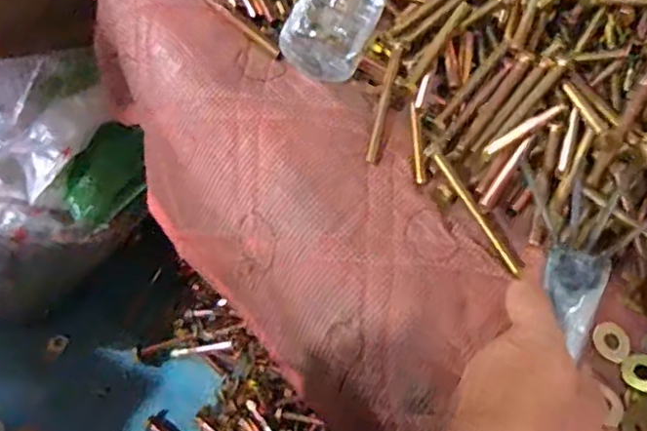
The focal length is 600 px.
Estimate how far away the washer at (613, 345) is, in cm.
38.2
